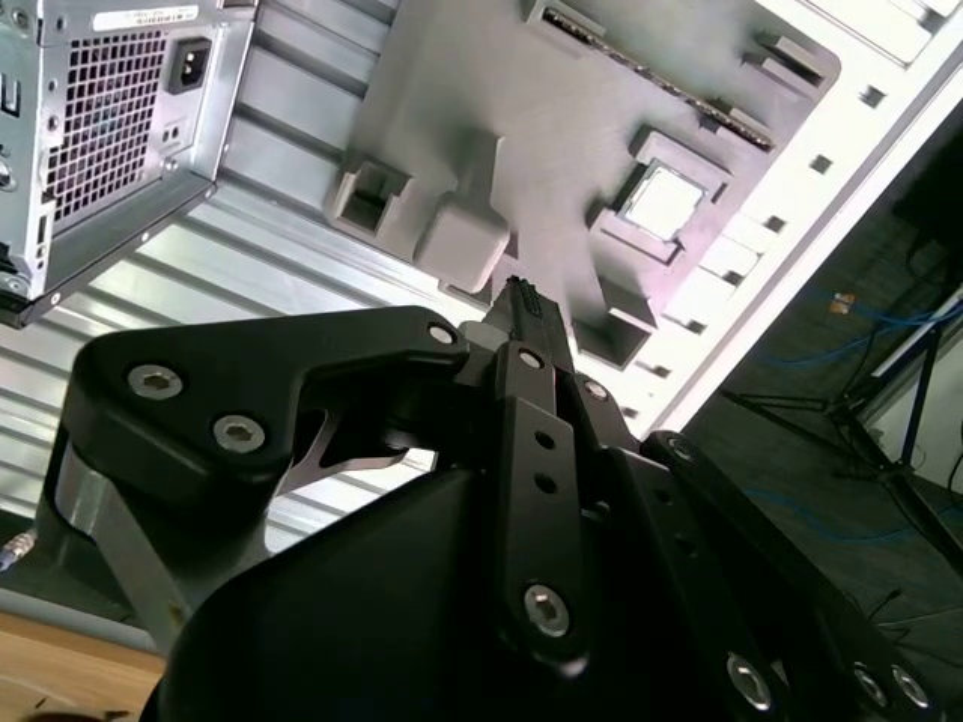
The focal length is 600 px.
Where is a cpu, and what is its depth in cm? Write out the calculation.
Pixel: (661, 203)
Endpoints: (645, 229), (678, 174)
Size in the image = √((678 - 645)² + (229 - 174)²) = 64 px
Physical size ≈ 3.4 cm
Depth = focal length × physical size / size in the image = 600 × 3.4 / 64 = 31.9 cm
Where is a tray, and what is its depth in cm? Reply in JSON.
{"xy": [497, 91], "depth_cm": 31.9}
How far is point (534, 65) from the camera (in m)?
0.312
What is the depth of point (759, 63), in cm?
28.9
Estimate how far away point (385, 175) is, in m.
0.335
